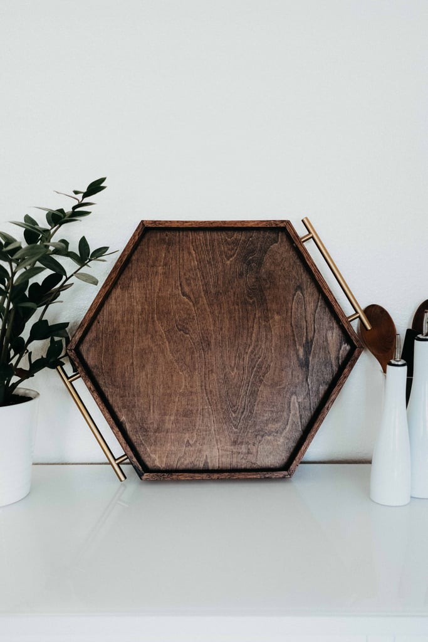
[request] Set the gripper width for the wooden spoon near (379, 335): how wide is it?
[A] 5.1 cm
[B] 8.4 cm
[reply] [A] 5.1 cm
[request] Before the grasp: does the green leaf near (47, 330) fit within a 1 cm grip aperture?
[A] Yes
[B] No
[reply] [B] No
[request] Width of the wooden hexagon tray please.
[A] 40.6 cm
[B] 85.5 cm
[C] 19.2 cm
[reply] [A] 40.6 cm
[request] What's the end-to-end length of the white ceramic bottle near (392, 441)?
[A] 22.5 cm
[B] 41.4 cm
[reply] [A] 22.5 cm
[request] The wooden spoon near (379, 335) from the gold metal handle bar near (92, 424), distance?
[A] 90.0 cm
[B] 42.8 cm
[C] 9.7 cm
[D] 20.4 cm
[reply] [B] 42.8 cm
